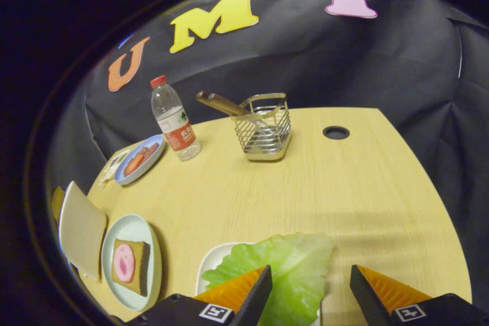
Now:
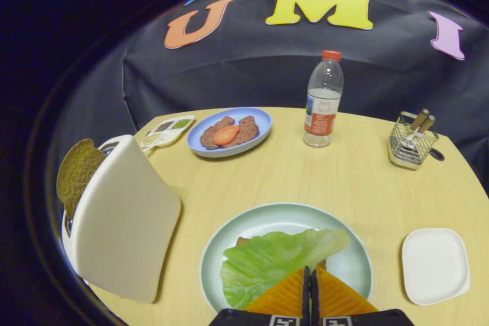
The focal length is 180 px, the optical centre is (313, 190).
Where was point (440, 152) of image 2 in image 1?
[345, 128]
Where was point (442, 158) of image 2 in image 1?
[347, 135]
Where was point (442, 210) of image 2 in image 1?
[295, 215]
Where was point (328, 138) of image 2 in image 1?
[190, 150]
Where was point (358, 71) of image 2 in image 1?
[252, 68]
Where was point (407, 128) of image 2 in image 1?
[233, 115]
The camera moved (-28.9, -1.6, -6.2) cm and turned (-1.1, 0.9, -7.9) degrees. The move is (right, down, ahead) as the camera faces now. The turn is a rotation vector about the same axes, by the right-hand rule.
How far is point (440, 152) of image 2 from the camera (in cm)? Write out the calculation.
In image 1: (345, 128)
Lens distortion: too large to triangulate
Depth ≈ 43.2 cm
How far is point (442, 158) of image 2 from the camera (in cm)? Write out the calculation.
In image 1: (347, 135)
Lens distortion: too large to triangulate
Depth ≈ 41.3 cm
